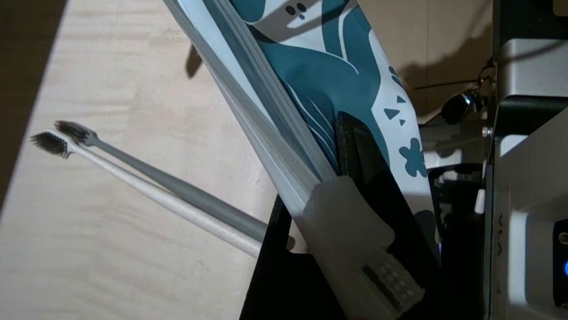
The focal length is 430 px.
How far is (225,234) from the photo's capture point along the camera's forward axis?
0.264 meters

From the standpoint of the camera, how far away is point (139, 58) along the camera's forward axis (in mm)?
308

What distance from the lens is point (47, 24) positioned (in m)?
0.330

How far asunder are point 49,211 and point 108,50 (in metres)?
0.120

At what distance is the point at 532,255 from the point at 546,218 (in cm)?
2.9

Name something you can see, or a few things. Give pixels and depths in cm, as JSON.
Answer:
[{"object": "printed bag", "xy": [327, 47], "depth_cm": 13.5}]

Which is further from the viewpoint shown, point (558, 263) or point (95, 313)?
point (558, 263)

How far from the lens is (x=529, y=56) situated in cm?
34.6

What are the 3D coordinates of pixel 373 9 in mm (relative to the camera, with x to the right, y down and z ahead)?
(231, -385, 1077)

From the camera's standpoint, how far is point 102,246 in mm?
283

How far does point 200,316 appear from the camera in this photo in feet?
0.862

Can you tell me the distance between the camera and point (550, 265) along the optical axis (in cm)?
31.0

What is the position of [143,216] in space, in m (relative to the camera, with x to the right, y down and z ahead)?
(-0.090, 0.036, 0.282)

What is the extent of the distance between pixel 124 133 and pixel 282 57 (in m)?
0.202

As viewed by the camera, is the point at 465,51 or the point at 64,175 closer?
the point at 64,175

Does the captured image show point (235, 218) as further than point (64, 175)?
No

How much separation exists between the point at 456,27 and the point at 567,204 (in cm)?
91.6

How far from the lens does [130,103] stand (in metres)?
0.301
